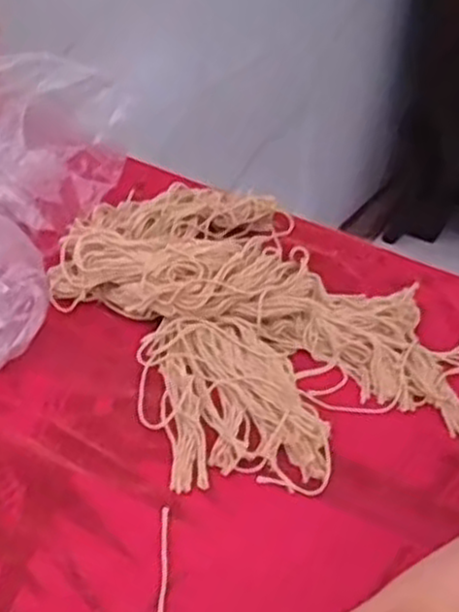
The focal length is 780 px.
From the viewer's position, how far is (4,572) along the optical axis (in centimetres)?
39.4

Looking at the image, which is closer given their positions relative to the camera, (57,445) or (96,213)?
(57,445)

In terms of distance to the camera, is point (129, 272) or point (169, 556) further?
point (129, 272)

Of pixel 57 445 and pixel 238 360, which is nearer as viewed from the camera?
pixel 57 445

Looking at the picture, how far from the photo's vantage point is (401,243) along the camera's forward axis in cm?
212.1

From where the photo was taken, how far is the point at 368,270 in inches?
23.76

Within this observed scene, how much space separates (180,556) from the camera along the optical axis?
15.75 inches

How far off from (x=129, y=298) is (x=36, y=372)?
0.079 m

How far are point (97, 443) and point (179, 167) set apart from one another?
201.8cm

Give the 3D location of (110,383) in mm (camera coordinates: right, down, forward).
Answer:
(-76, 50, 505)

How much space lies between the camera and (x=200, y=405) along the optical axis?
48.1cm

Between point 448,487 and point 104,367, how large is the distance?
23.2cm

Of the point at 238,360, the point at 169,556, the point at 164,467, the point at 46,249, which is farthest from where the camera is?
the point at 46,249

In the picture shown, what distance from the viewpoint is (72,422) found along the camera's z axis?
1.560ft

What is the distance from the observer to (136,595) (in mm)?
382

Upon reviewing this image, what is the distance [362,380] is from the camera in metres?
0.504

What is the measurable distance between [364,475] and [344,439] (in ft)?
0.093

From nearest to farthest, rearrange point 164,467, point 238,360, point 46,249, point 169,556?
point 169,556
point 164,467
point 238,360
point 46,249

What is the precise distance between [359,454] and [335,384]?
5.9 centimetres

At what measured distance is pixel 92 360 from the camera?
1.719ft

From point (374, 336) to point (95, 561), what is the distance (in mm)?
232

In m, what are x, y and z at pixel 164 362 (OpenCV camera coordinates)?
(-0.042, 0.037, 0.508)

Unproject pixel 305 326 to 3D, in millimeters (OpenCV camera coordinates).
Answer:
(51, 14, 524)
